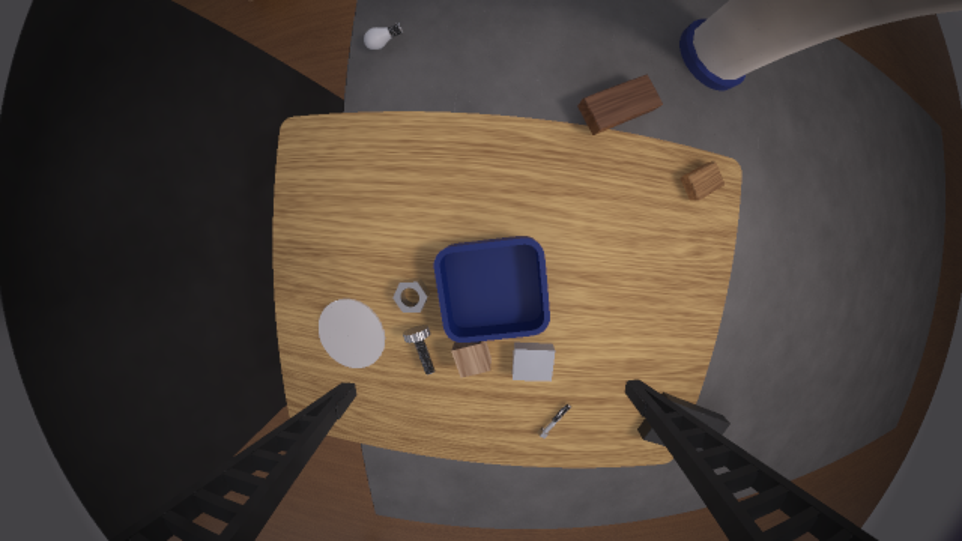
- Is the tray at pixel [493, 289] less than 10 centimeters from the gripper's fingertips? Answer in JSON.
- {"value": false}
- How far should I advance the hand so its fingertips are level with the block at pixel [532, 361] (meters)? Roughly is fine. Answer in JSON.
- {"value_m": 0.21}
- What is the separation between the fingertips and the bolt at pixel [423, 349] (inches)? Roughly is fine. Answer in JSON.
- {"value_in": 9}
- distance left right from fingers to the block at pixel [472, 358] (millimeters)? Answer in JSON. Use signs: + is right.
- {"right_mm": -17}
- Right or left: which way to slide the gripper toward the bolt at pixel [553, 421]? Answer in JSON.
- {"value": "right"}
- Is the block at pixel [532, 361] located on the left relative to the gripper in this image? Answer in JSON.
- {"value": false}
